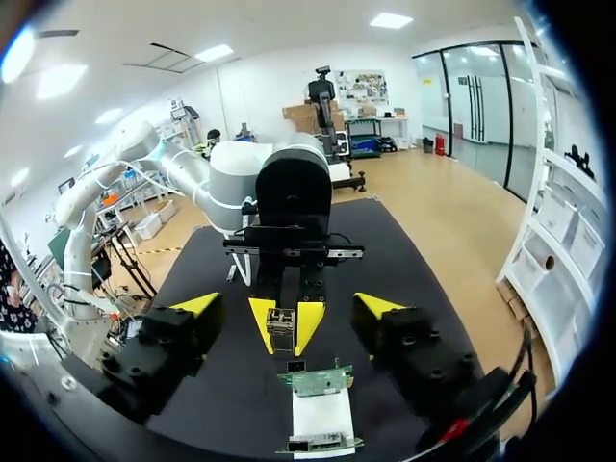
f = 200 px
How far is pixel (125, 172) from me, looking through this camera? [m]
2.380 m.
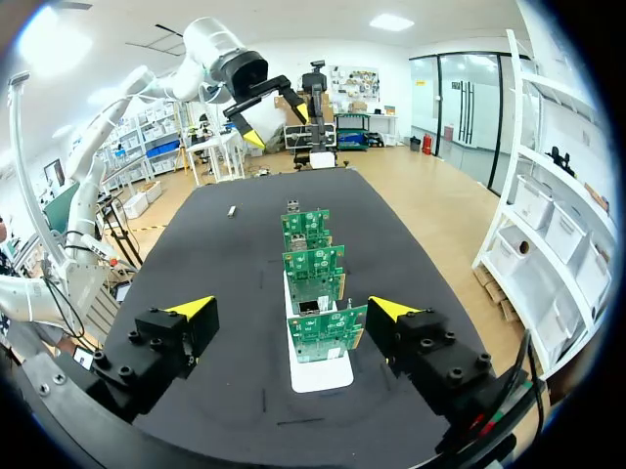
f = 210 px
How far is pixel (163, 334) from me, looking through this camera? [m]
0.057 m.
